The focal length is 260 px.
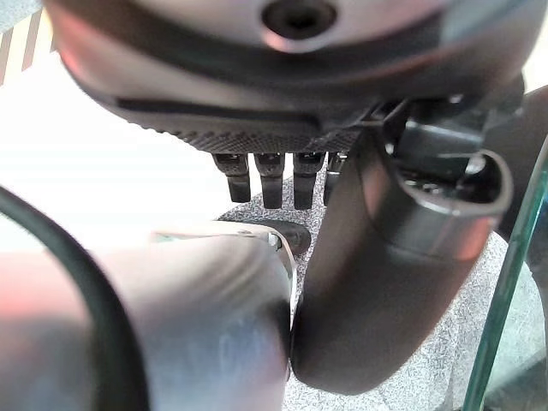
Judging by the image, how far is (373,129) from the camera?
63 mm

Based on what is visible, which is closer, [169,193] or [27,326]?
[27,326]

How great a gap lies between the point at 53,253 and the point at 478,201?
0.131 meters

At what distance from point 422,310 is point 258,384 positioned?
64mm

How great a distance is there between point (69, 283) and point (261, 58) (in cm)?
8.1

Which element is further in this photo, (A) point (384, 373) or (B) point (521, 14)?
(A) point (384, 373)

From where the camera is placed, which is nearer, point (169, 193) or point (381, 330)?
point (381, 330)

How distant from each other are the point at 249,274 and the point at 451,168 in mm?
77

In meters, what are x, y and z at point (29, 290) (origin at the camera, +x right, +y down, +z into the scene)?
(-0.072, 0.021, 0.072)

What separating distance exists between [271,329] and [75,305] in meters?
0.060

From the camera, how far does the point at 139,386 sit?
0.217ft

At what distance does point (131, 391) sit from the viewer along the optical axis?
0.064m

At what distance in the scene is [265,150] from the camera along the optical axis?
85 millimetres

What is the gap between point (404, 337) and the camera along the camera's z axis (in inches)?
2.83

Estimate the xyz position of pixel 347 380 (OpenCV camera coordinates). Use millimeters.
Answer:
(20, 56, 88)

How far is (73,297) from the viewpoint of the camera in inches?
2.82

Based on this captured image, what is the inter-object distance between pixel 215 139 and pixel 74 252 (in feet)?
0.232

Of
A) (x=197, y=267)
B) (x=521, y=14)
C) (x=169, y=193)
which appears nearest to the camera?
(x=521, y=14)

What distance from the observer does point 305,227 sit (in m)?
0.580

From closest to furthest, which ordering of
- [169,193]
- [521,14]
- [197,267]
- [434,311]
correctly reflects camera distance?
1. [521,14]
2. [434,311]
3. [197,267]
4. [169,193]

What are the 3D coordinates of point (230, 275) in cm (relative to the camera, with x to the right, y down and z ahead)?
(-2.2, 2.3, 10.0)

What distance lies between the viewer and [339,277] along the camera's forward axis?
7.2 cm

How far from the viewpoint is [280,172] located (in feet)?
0.509
